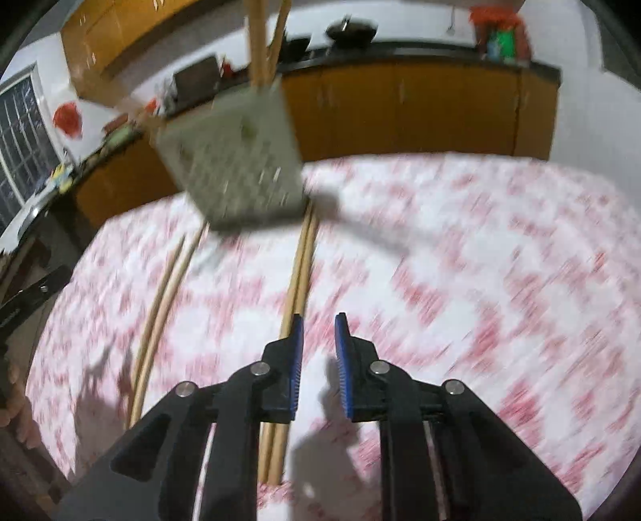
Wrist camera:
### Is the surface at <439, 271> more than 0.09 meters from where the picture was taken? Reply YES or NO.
YES

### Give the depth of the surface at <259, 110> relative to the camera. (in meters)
It's about 0.174 meters away.

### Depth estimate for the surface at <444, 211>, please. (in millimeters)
I'd estimate 237 millimeters.

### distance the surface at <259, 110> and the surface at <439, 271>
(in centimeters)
I get 20.2 centimeters.

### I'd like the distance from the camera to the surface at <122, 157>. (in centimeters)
About 131.4 centimeters.

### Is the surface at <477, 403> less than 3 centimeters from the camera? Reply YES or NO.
NO

